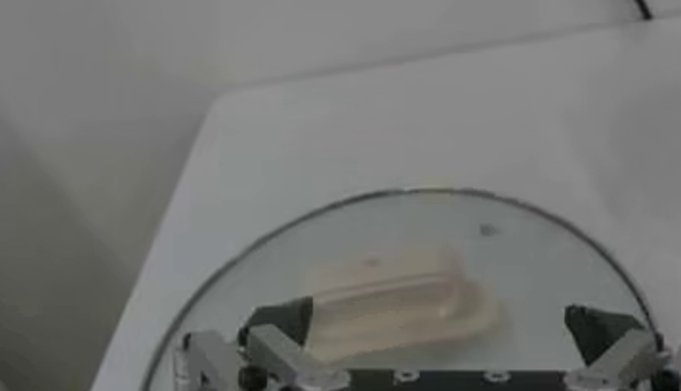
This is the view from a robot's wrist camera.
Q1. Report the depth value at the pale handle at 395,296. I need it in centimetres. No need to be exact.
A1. 31 centimetres

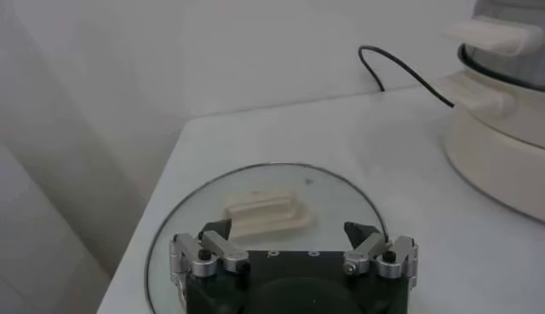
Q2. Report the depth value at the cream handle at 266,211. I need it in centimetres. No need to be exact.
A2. 30 centimetres

